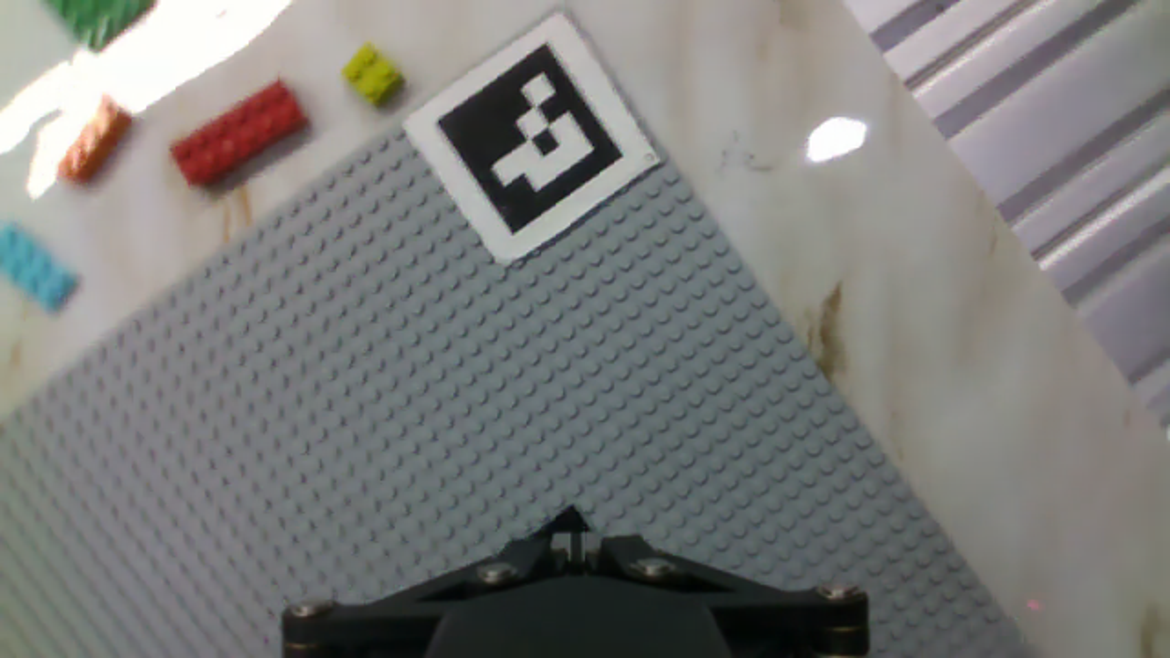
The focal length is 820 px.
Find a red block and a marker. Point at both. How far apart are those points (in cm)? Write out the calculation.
Red block: at (238, 134), depth ≈ 30.2 cm
Marker: at (531, 134), depth ≈ 30.3 cm
Gap in the image plane ≈ 10.6 cm
Depth gap = 30.3 − 30.2 = 0.1 cm
Total distance = √(gap in the image plane² + depth gap²) = √(10.6² + 0.1²) = 10.6 cm
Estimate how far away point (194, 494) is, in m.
0.309
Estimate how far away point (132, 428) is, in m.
0.308
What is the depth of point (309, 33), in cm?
30.4
